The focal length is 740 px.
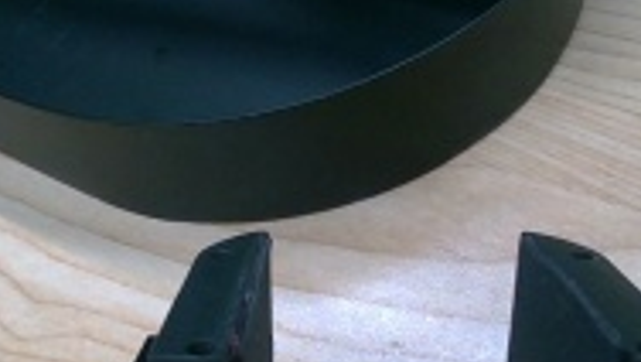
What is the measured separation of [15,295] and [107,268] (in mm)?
21

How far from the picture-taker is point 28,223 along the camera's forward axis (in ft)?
0.556

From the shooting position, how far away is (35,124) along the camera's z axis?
0.152 metres

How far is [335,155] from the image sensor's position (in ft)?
0.464

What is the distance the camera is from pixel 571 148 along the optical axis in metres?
0.150

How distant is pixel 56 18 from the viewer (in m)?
0.217

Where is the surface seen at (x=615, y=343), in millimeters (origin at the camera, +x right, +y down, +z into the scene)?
(29, 16, 72)

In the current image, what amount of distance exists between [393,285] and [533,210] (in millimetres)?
31

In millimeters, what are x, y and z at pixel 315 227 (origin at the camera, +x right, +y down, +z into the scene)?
(-1, 10, 151)

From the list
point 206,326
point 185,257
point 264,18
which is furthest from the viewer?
point 264,18

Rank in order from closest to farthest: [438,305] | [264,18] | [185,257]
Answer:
[438,305], [185,257], [264,18]

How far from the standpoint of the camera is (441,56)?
13.3 centimetres

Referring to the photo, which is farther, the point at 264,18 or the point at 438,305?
the point at 264,18

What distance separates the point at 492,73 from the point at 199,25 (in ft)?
0.286

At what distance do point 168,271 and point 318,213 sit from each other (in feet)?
0.108

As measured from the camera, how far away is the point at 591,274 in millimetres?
87

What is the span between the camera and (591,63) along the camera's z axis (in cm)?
16.5

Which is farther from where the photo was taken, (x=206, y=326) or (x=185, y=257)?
(x=185, y=257)

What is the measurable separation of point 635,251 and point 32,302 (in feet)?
0.394

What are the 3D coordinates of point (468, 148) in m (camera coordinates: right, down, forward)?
(0.031, -0.006, 0.156)

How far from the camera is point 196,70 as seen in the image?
0.189m

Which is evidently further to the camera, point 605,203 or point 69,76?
point 69,76
